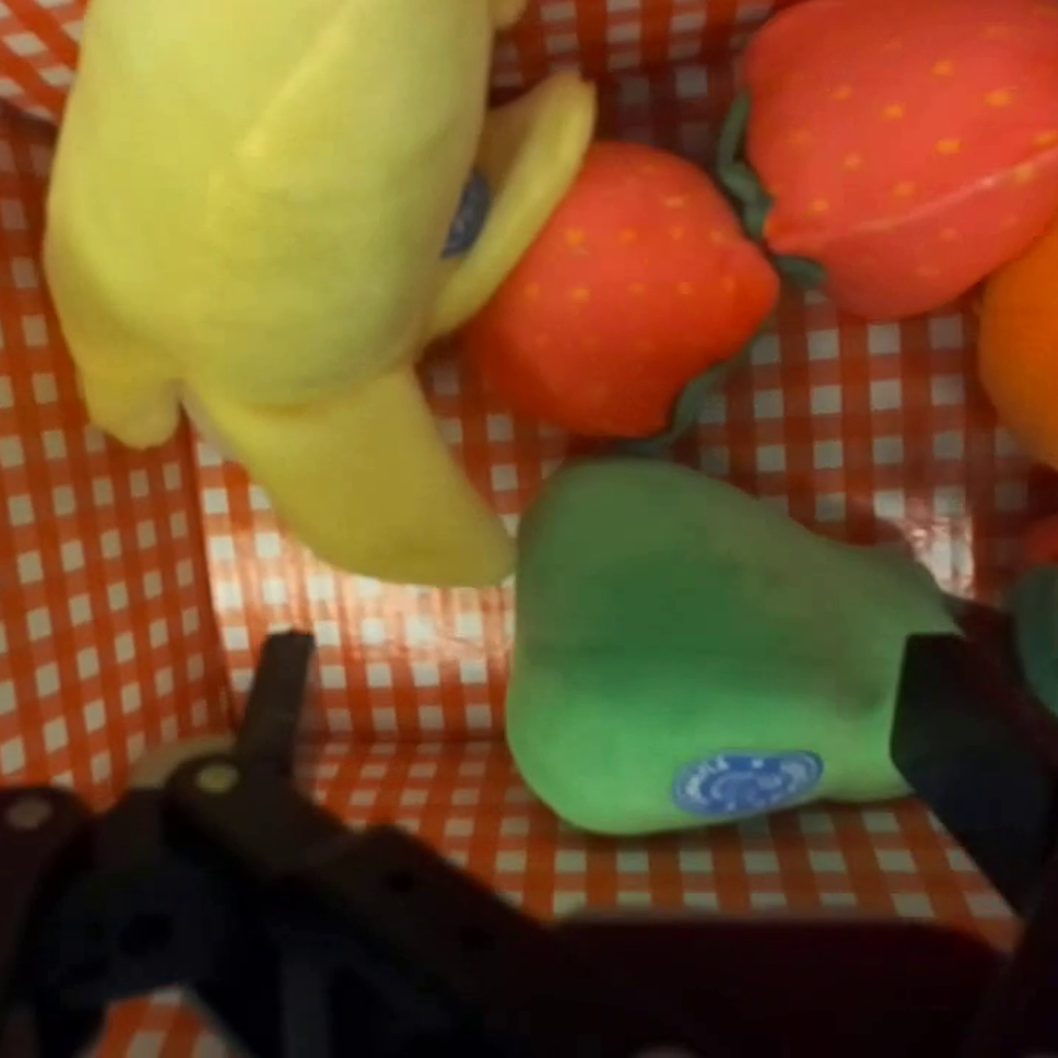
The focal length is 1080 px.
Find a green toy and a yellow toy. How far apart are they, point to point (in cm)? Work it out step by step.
Green toy: at (719, 626), depth ≈ 17.1 cm
Yellow toy: at (281, 130), depth ≈ 12.2 cm
Difference across the image ≈ 8.8 cm
Depth difference = 17.1 - 12.2 = 4.9 cm
Distance = √(difference across the image² + depth difference²) = √(8.8² + 4.9²) = 10.1 cm
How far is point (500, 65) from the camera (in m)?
0.192
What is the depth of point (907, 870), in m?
0.179
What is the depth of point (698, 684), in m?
0.169
